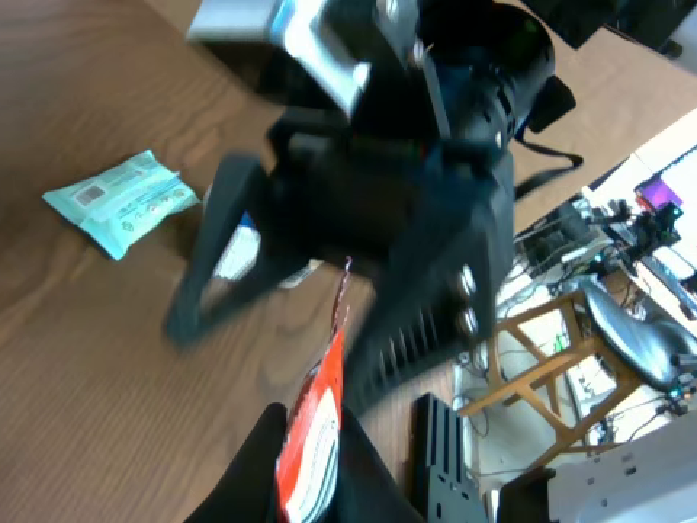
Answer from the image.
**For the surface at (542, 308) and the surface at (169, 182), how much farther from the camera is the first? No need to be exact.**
161 cm

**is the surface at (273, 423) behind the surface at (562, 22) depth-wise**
nope

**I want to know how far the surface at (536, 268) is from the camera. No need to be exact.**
283 cm

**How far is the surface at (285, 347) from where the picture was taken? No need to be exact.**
49 cm

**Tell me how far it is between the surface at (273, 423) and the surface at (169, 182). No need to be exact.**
44 cm

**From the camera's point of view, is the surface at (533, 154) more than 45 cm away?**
yep

